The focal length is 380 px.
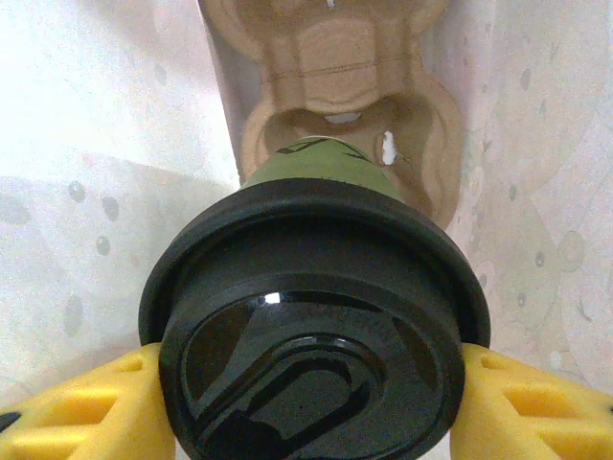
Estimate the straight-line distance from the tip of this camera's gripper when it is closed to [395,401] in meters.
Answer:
0.02

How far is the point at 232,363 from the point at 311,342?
18 millimetres

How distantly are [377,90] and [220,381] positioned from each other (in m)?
0.15

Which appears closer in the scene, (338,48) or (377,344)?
(377,344)

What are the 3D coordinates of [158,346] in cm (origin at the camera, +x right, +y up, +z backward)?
(-3.5, -2.7, -8.8)

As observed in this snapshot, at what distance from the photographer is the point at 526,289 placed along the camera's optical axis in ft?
0.45

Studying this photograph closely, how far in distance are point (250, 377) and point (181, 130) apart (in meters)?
0.10

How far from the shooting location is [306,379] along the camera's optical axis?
7.8 centimetres

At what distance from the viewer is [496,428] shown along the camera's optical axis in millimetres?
66

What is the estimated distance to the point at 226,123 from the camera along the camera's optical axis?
0.573ft

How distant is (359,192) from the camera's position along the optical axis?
7.7cm

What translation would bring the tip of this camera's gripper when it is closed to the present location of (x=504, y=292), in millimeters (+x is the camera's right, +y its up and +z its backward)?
(79, 9, -59)

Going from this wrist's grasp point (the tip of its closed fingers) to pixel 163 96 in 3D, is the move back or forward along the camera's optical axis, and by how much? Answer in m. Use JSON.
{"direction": "forward", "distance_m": 0.043}

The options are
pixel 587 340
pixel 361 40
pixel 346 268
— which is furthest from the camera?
pixel 361 40

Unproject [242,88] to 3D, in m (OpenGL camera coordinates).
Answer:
(-0.031, 0.067, -0.179)

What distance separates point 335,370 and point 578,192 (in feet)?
0.28

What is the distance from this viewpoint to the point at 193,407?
3.26 inches

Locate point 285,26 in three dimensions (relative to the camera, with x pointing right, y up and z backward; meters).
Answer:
(-0.009, 0.090, -0.166)

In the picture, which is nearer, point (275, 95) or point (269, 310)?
point (269, 310)

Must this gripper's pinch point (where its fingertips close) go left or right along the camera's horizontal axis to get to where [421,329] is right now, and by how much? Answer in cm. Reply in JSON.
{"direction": "right", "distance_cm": 2.0}

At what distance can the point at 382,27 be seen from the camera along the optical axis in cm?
15.9

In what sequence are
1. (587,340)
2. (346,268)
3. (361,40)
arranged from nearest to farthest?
(346,268) < (587,340) < (361,40)

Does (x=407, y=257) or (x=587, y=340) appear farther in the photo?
(x=587, y=340)

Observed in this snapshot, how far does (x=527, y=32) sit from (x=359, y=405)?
0.13 metres

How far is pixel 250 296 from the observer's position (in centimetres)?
6.9

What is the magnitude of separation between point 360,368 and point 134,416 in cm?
4.3

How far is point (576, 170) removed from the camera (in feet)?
0.35
